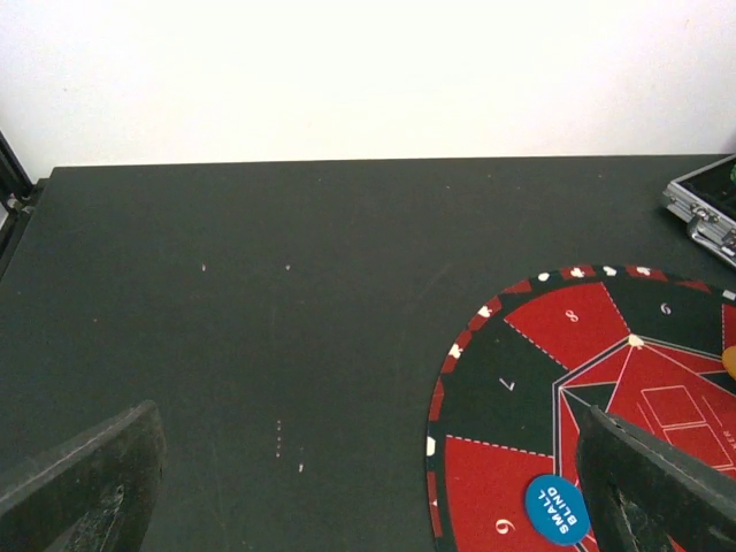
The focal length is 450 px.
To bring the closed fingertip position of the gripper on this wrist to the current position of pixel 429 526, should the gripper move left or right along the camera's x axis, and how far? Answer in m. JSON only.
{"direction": "right", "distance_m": 0.042}

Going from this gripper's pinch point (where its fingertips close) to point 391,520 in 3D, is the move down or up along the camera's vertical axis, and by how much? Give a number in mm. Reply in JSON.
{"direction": "down", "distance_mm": 141}

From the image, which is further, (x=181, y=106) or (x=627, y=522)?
(x=181, y=106)

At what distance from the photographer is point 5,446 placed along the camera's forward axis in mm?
332

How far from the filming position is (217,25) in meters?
0.454

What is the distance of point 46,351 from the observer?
1.261ft

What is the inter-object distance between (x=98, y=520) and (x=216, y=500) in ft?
0.892

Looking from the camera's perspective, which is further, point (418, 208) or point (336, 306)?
point (418, 208)

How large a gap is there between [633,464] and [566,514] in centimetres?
31.3

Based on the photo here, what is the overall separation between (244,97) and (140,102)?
114mm

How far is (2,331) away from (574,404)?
0.508m

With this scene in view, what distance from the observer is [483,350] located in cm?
42.2

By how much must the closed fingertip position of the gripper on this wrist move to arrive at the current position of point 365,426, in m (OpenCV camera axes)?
(-0.004, 0.086, 0.270)

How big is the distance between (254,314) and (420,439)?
18.9 centimetres

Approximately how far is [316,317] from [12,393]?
25.4 centimetres

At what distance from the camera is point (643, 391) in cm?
40.8

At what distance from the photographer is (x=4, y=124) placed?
491 mm

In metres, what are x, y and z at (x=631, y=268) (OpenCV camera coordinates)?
(0.301, -0.012, 0.512)

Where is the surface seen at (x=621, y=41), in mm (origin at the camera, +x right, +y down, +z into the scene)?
(304, -286, 537)

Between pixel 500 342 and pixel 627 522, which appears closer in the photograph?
pixel 627 522

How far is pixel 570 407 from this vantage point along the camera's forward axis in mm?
391

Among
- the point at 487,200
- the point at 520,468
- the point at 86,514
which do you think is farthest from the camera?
the point at 487,200

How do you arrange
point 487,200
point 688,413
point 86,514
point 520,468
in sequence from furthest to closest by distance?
point 487,200
point 688,413
point 520,468
point 86,514

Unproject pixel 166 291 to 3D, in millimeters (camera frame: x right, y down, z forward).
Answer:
(-197, 12, 434)

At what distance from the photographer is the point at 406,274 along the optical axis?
1.558 ft

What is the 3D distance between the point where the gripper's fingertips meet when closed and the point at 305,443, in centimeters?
27.9

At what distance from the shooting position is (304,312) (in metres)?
0.433
